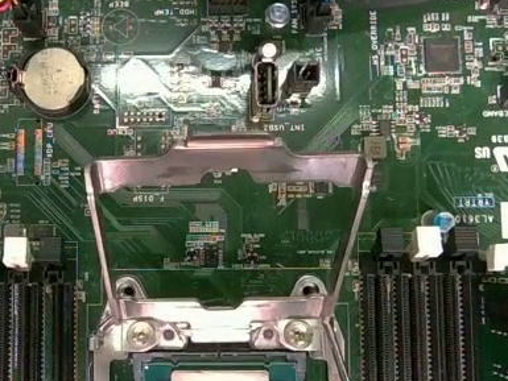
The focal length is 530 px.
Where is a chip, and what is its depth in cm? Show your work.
Pixel: (441, 50)
Endpoints: (423, 56), (459, 54)
Size in the image = sqrt((459 - 423)^2 + (56 - 54)^2) = 36 px
Actual size ≈ 1.1 cm
Depth = focal length * actual size / size in the image = 530 * 1.1 / 36 = 16.2 cm
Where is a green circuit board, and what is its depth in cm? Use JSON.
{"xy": [407, 95], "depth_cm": 16.4}
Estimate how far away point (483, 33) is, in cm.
16.5
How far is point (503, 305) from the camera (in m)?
0.140
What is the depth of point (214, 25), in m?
0.168
